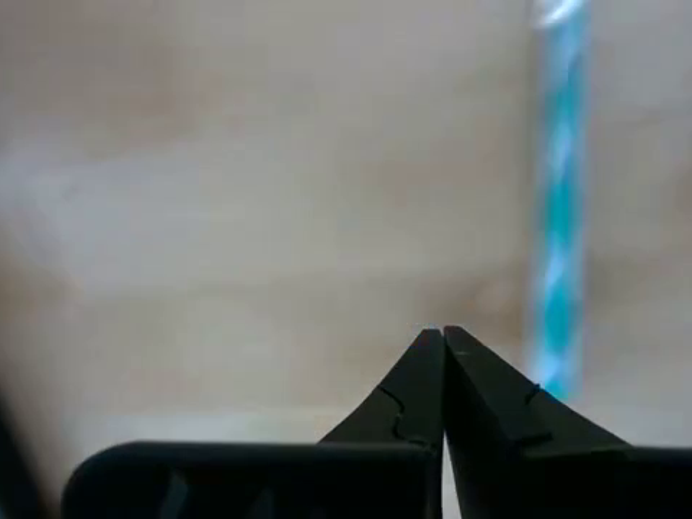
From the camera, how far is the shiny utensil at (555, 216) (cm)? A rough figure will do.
approx. 12 cm
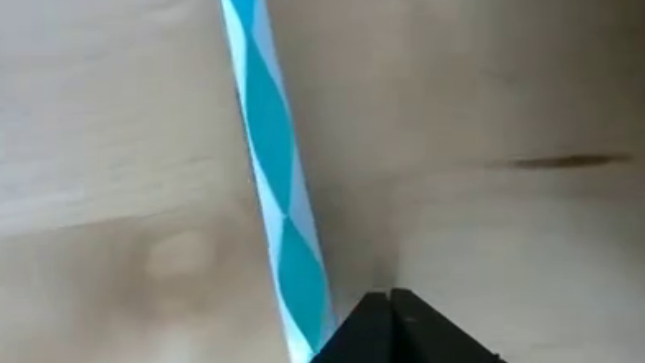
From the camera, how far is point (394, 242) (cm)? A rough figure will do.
approx. 11 cm
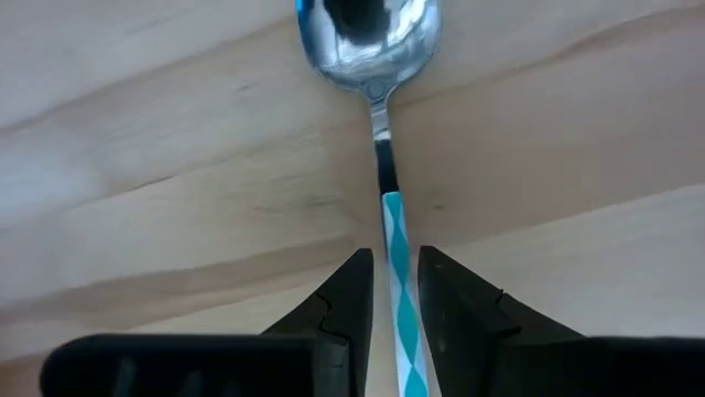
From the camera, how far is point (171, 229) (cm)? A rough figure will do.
approx. 12 cm
